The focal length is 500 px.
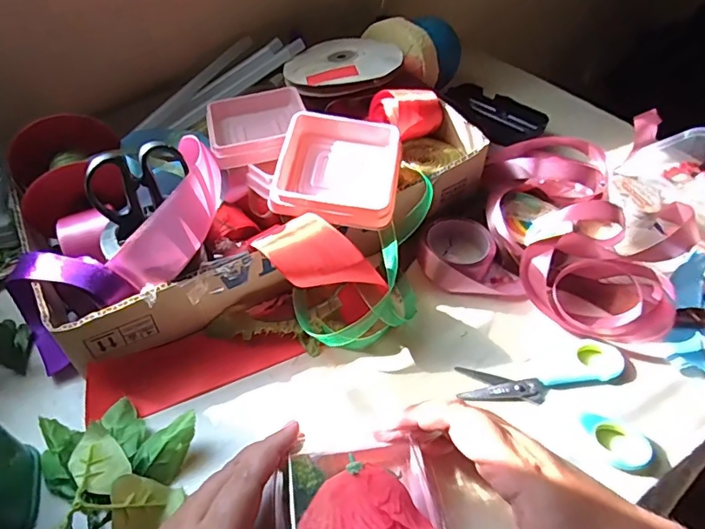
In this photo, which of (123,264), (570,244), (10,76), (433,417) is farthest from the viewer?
(10,76)

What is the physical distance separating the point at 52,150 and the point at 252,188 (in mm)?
168

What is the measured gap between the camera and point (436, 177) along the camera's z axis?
40.7cm

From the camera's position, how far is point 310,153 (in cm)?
40.2

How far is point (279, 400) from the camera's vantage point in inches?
13.35

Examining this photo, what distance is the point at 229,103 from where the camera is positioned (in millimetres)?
463

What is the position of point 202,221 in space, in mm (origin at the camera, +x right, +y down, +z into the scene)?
(-104, -30, 339)

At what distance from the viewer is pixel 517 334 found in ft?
1.268

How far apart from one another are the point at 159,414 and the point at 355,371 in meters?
0.138

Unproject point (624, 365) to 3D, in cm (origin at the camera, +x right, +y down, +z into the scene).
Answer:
(18.6, 7.0, 36.5)

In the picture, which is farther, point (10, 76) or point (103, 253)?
point (10, 76)

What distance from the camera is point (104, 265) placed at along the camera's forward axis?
0.328m

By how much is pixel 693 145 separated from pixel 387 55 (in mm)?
312

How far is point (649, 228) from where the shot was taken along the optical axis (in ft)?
1.433

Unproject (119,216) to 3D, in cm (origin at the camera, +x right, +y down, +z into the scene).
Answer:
(-15.7, -3.3, 32.7)

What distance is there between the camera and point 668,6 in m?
0.978

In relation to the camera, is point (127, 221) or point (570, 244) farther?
point (570, 244)

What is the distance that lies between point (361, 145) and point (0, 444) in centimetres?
32.0

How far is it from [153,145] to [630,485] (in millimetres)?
363

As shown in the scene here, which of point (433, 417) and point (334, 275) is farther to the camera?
point (334, 275)

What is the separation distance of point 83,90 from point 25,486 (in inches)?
14.50

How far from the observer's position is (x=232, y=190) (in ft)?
1.376

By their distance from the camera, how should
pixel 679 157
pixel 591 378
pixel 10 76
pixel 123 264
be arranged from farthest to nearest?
pixel 679 157 → pixel 10 76 → pixel 591 378 → pixel 123 264
